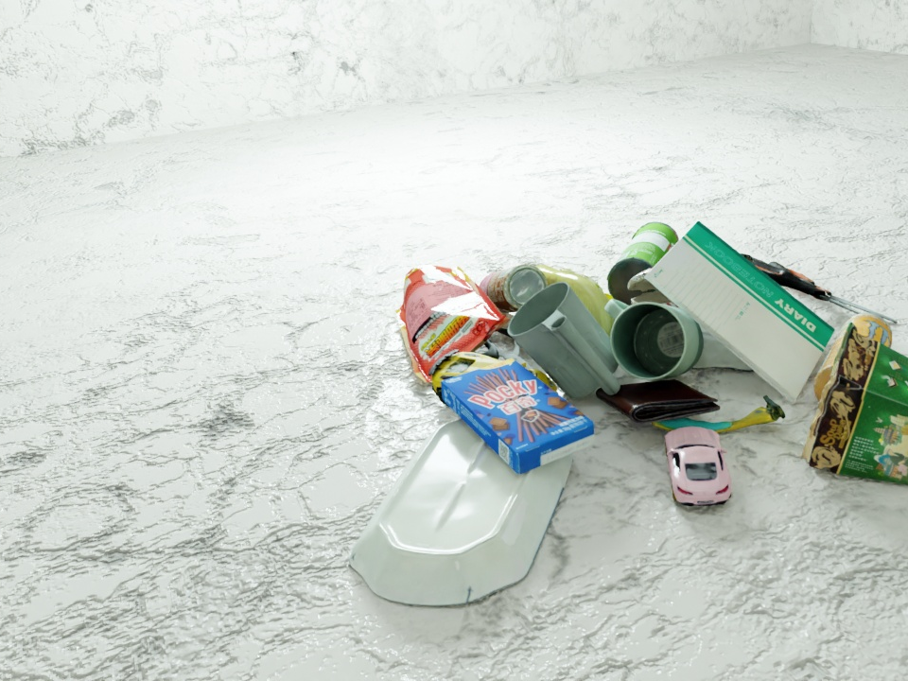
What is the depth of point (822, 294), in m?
1.130
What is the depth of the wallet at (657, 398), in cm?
90.9
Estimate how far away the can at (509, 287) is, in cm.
111.9
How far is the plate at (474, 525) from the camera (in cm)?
78.9
